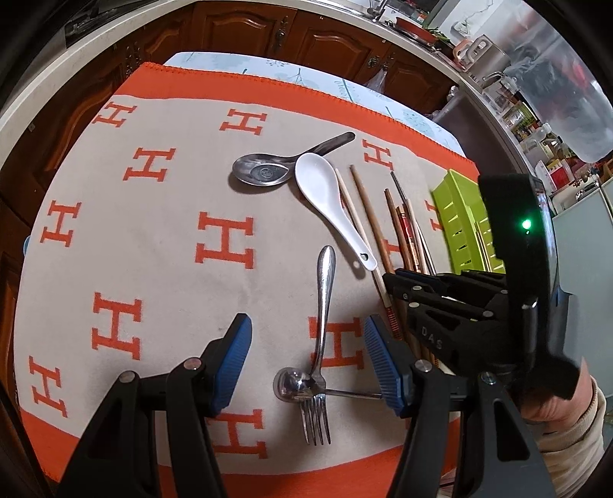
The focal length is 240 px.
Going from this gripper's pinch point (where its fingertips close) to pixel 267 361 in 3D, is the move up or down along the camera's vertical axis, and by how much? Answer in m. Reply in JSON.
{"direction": "down", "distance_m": 0.039}

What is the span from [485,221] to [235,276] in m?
0.38

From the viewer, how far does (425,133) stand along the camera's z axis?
1.266 ft

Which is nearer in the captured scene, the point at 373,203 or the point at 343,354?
the point at 343,354

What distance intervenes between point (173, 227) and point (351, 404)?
203mm

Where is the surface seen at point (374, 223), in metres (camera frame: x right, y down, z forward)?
(0.070, -0.036, 0.230)

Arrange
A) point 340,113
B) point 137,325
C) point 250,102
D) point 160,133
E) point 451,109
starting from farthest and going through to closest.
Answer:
point 451,109
point 340,113
point 250,102
point 160,133
point 137,325

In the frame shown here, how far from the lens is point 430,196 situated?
0.954 feet

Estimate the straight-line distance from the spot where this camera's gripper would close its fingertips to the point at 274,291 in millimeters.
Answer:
53

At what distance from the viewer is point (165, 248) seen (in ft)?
0.53

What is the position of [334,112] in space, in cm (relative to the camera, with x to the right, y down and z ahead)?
(4.3, -21.3, 29.0)

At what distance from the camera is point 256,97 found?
9.95 inches

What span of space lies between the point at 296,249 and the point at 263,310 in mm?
58

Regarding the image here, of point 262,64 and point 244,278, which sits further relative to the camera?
point 262,64

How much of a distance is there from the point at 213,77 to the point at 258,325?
337mm

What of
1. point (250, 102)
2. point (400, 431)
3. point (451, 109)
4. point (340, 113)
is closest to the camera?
point (400, 431)

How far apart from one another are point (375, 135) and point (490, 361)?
32.0 cm

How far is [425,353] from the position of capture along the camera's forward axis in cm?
19.1

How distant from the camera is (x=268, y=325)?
0.17 metres

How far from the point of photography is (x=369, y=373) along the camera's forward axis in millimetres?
177

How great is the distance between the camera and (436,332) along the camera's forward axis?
0.344 feet

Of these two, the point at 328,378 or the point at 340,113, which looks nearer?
the point at 328,378

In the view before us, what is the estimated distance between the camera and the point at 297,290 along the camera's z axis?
18.4 cm

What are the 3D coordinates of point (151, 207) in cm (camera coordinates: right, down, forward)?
(-13.0, -4.4, 16.6)

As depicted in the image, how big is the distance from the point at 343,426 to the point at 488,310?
0.455 ft

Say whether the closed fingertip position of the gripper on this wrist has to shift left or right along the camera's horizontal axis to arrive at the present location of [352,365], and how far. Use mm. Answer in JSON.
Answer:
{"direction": "right", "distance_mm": 39}

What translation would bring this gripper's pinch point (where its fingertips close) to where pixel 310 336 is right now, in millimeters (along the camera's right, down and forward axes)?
(4, 24, 43)
